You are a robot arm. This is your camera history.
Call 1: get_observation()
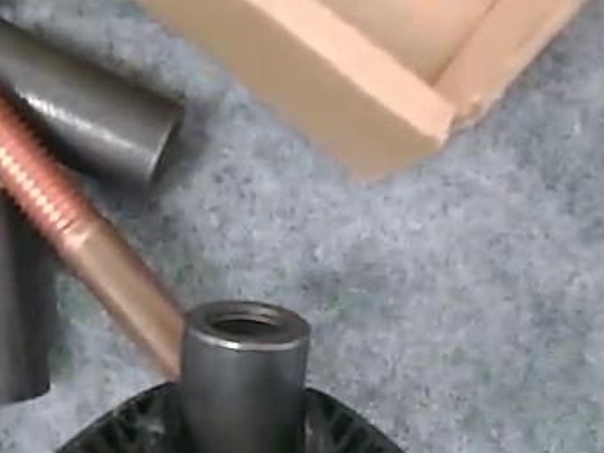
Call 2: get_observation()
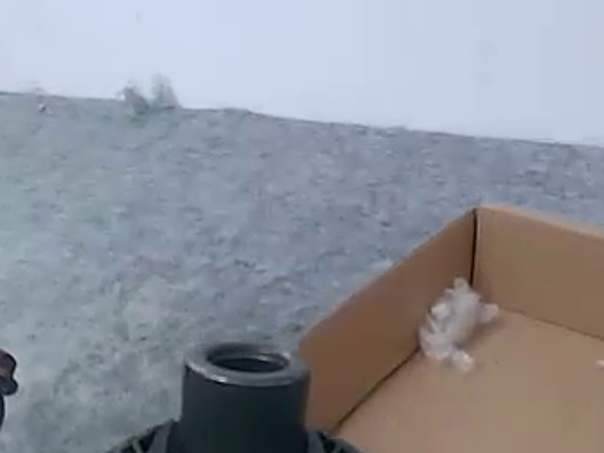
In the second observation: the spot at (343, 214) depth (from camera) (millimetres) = 398
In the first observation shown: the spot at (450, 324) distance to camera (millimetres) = 151
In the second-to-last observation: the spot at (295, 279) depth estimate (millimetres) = 147
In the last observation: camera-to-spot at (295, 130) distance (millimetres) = 507
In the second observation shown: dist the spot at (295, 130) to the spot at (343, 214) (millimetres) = 123
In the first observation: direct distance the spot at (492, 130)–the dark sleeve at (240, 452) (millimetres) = 80
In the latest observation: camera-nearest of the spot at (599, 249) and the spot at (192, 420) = spot at (192, 420)
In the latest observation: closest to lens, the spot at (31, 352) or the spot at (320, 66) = spot at (31, 352)
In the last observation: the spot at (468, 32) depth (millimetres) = 447
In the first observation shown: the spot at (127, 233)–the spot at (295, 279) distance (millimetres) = 32
